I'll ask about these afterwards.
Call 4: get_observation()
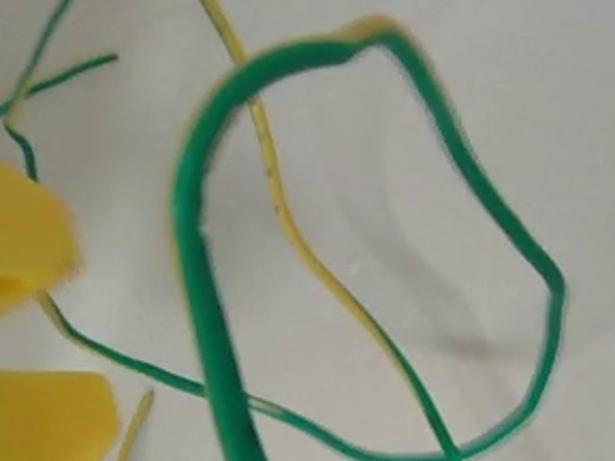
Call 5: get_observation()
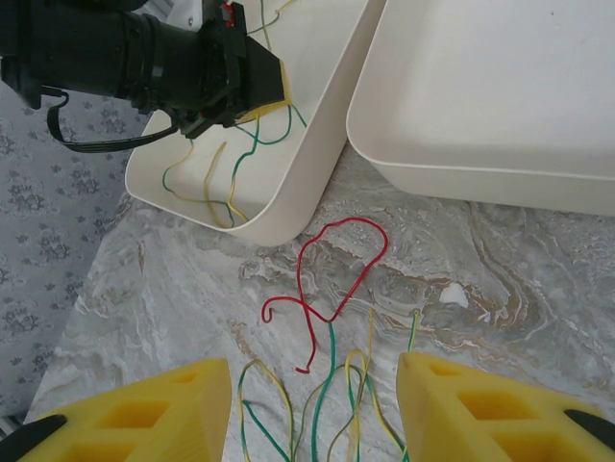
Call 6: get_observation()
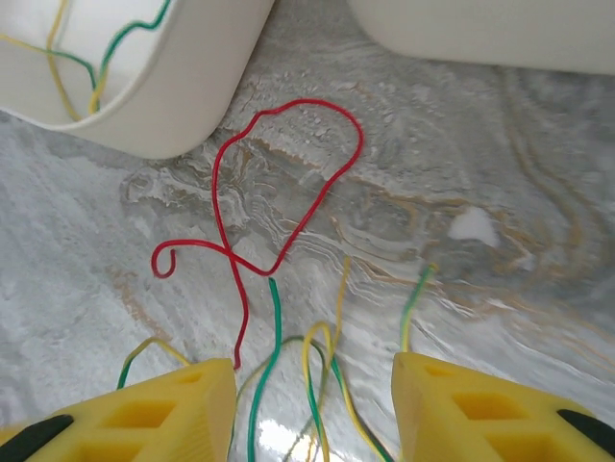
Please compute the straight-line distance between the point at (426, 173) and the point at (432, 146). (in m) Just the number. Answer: 0.015
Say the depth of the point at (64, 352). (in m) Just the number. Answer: 0.256
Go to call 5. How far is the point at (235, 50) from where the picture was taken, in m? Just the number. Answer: 0.261
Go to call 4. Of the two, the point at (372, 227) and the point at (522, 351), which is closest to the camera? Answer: point at (522, 351)
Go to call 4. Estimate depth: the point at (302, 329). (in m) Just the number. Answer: 0.226
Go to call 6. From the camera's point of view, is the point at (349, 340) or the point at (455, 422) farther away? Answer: point at (349, 340)
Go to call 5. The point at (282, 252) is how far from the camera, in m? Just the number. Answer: 0.392
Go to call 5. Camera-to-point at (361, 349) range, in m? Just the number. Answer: 0.315
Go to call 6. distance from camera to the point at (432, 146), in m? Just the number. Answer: 0.191
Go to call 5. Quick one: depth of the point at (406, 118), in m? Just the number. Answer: 0.365
